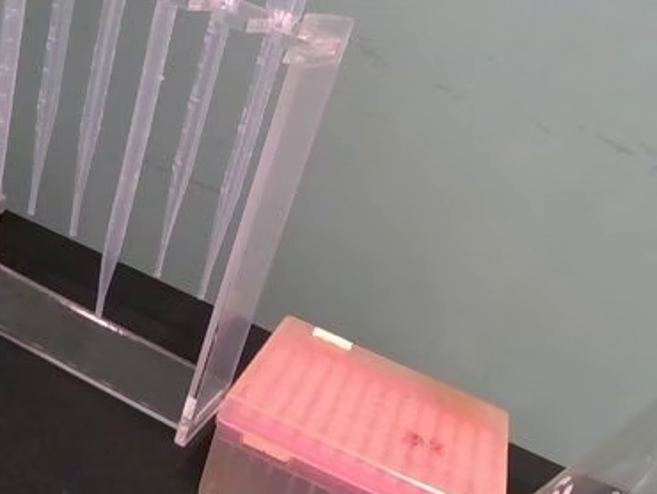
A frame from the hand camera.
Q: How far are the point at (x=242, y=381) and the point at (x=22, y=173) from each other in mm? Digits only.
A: 598
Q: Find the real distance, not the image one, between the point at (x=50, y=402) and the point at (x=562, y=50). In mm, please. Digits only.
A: 503
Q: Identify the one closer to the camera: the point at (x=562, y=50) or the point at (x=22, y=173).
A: point at (x=562, y=50)
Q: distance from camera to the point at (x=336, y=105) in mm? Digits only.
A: 673
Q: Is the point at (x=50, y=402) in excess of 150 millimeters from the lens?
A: yes
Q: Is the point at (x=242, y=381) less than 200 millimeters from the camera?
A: no
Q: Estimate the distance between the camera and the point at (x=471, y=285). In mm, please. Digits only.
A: 703
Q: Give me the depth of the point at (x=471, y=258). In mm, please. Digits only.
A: 694
